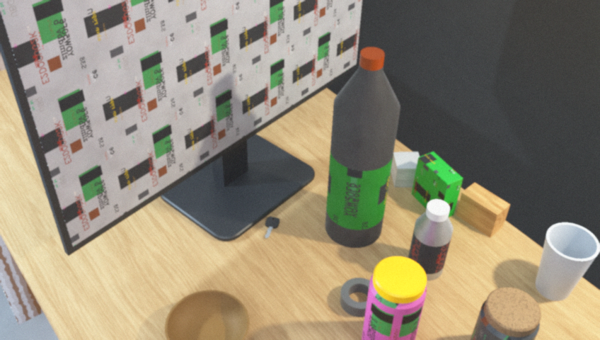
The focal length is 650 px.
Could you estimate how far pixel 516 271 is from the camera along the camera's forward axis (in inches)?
37.67

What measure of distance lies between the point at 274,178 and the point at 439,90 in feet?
1.918

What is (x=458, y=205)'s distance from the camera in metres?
1.026

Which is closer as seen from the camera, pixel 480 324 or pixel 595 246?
pixel 480 324

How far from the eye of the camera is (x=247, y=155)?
112.4 cm

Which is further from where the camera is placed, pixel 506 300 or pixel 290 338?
pixel 290 338

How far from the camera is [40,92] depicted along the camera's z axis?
700 mm

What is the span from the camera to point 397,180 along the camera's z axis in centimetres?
107.7

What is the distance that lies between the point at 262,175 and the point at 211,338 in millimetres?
319

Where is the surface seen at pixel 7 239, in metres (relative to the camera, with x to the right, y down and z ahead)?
(-0.439, 0.105, 0.981)

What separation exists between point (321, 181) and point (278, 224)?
124 mm

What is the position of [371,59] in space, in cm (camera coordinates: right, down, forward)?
(8.7, -13.6, 80.1)

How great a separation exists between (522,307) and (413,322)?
13.1cm

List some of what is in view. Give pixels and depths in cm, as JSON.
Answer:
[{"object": "bottle", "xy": [431, 239], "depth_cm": 88.4}, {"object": "block", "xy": [482, 210], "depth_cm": 99.1}]

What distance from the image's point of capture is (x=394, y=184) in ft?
3.563

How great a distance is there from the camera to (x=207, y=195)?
104.7cm

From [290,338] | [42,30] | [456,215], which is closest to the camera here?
[42,30]

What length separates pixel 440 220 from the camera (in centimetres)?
87.4
